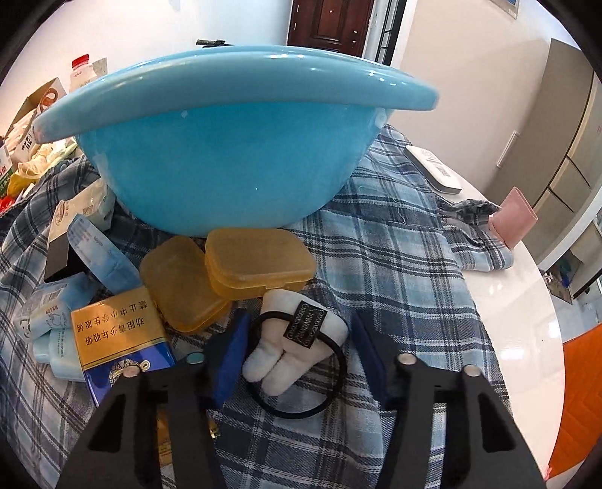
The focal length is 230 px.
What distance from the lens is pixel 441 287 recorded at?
0.153 m

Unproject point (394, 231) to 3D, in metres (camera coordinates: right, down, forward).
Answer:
(0.077, -0.018, 0.178)

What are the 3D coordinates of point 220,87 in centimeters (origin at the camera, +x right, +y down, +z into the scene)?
(-1.8, -3.7, 3.9)

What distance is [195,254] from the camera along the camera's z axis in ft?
0.421

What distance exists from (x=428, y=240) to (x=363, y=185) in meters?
0.077

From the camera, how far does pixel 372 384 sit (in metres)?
0.079

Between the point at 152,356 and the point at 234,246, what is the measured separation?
72 millimetres

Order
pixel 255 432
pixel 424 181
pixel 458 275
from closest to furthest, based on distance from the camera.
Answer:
pixel 255 432 < pixel 458 275 < pixel 424 181

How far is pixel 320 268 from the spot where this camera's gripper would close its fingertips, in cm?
3.8

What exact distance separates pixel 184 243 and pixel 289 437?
127 millimetres

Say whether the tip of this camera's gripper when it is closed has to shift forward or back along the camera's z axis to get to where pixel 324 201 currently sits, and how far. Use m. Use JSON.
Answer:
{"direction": "forward", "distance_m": 0.031}

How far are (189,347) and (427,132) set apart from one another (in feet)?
5.157

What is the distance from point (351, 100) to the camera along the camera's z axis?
53 mm

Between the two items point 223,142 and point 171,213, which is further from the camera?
point 171,213

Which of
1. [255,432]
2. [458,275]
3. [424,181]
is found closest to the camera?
[255,432]

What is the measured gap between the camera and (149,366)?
0.079m

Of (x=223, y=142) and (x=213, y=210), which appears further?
(x=213, y=210)

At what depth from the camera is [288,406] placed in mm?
101

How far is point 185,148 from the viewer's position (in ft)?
0.233

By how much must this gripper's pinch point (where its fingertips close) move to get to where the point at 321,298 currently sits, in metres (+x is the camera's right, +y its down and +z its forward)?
(0.011, -0.011, 0.001)

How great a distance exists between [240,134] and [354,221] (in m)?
0.126

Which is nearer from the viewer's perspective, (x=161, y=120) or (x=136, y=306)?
(x=161, y=120)

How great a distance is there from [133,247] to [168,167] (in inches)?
4.05

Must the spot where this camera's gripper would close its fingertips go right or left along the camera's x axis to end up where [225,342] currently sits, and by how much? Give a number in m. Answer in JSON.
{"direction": "left", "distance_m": 0.032}

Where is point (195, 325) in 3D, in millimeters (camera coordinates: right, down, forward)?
(-54, 37, 107)

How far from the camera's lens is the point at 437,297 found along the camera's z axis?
15.0cm

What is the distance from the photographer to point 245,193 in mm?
106
